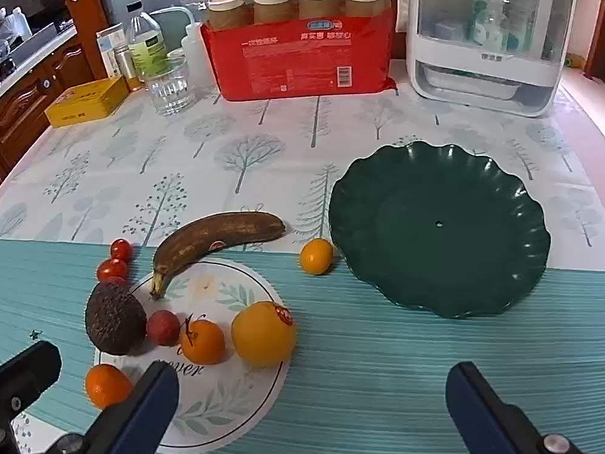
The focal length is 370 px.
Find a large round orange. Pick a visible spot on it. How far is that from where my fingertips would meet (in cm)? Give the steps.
Where the fingertips would meet: pixel (315, 364), depth ≈ 12.9 cm
Large round orange: pixel (264, 334), depth ≈ 28.5 cm
Forward = object depth - fingertip depth = 28.5 - 12.9 = 15.6 cm
Right of the fingertips ≈ -3.9 cm
Down from the fingertips ≈ 2.0 cm
Straight-line distance = √(forward² + right² + down²) = √(15.6² + (-3.9)² + 2.0²) = 16.2 cm
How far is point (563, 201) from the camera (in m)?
0.399
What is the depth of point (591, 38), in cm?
201.1
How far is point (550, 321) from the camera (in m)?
0.310
